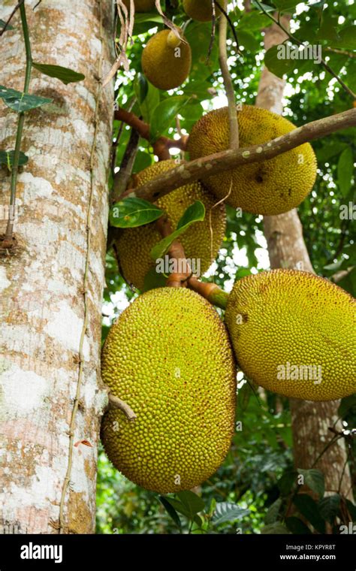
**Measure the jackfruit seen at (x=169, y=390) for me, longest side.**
The true length of the jackfruit seen at (x=169, y=390), not its pixel size, is 0.38 metres.

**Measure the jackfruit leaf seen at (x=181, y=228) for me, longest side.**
The true length of the jackfruit leaf seen at (x=181, y=228), not its pixel size, is 0.15 metres.

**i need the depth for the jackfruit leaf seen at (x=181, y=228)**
The depth at the jackfruit leaf seen at (x=181, y=228) is 1.88 metres.

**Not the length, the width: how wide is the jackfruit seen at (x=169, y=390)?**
The physical width of the jackfruit seen at (x=169, y=390) comes out to 0.23 metres.

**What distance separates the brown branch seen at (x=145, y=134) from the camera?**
Measured from the camera, the brown branch seen at (x=145, y=134) is 2.21 metres away.

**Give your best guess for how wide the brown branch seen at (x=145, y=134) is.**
A gripper closing on the brown branch seen at (x=145, y=134) needs an opening of about 0.04 metres.

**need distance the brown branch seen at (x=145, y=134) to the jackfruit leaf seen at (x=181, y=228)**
The distance of the brown branch seen at (x=145, y=134) from the jackfruit leaf seen at (x=181, y=228) is about 0.42 metres.

